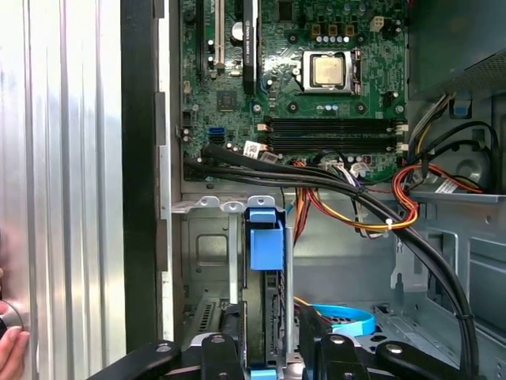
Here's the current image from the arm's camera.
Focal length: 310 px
Does the blue bracket seen at (x=267, y=241) fit in 4 cm of space side to side? Answer in JSON. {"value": true}
Can you measure the blue bracket seen at (x=267, y=241) to the motherboard seen at (x=290, y=79)? In cm, please. Answer in JSON. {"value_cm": 20.9}
How long is the blue bracket seen at (x=267, y=241) please? In cm, please. Answer in JSON. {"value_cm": 3.9}
Which sits further from the lens, the blue bracket seen at (x=267, y=241) or the motherboard? Answer in JSON. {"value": "motherboard"}
